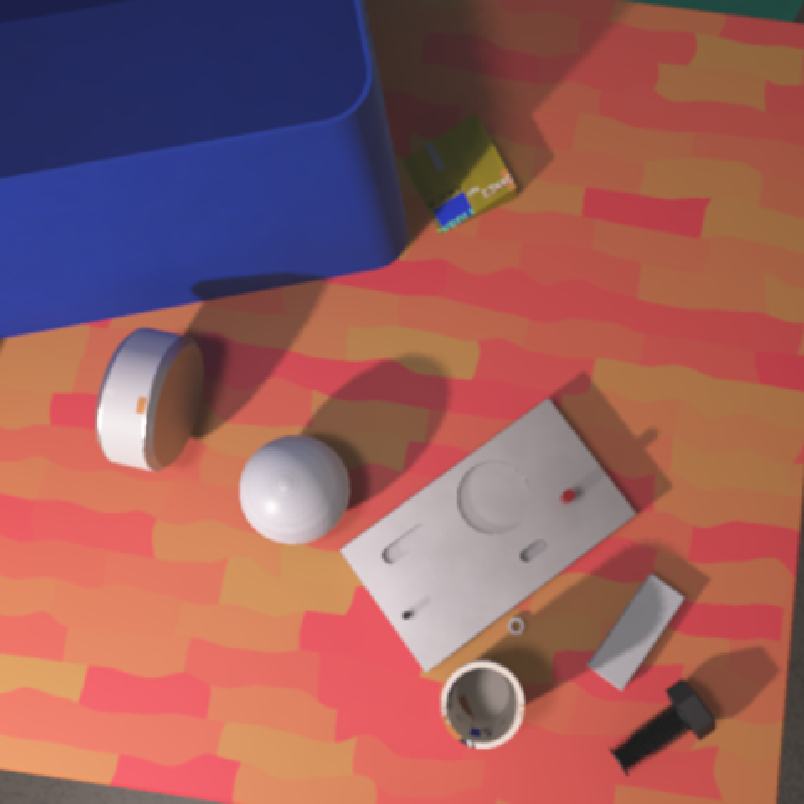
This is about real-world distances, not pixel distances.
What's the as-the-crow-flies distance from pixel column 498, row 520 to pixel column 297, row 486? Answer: 13 cm
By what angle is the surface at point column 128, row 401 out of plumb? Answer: 79 degrees
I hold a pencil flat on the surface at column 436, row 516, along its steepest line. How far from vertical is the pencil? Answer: 90 degrees
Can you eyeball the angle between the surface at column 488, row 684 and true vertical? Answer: 90 degrees
